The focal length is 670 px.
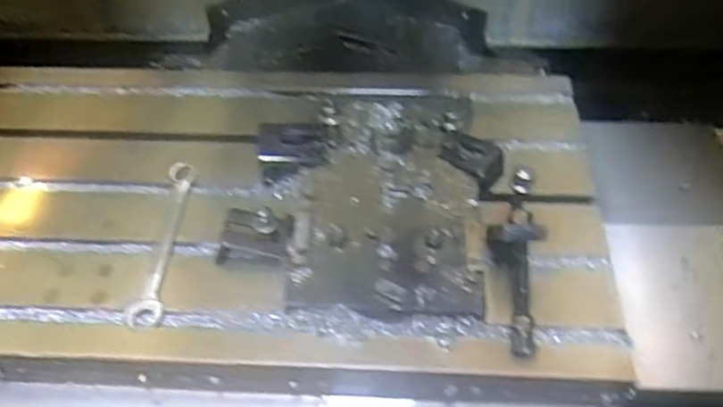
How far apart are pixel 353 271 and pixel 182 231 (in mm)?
263

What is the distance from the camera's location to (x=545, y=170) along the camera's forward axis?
97.3cm

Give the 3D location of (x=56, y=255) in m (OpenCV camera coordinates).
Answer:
(-0.412, 0.071, 0.910)

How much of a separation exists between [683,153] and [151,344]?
881mm

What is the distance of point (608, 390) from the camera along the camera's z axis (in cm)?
81.1

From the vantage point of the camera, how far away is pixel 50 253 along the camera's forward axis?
0.911 meters

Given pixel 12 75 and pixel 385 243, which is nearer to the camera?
pixel 385 243

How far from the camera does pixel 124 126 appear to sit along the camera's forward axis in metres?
1.074

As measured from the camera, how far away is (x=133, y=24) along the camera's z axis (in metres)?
1.860

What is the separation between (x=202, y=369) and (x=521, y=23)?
4.092 feet

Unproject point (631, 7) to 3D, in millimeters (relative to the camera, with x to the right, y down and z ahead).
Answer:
(646, -469, 1613)

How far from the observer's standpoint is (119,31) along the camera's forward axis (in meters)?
1.871

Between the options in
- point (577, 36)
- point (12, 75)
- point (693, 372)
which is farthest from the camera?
point (577, 36)

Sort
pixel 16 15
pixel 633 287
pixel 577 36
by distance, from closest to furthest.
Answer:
pixel 633 287 < pixel 577 36 < pixel 16 15

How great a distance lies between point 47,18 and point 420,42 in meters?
1.052

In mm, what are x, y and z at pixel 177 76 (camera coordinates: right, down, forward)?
(-382, -263, 1395)

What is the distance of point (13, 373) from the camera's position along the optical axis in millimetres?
859

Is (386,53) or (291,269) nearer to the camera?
(291,269)

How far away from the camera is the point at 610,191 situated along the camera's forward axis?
1.059m

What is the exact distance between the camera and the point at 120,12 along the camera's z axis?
1.846m

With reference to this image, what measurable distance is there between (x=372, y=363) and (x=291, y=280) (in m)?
0.145

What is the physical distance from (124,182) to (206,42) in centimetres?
92.1

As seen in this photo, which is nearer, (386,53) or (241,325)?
(241,325)
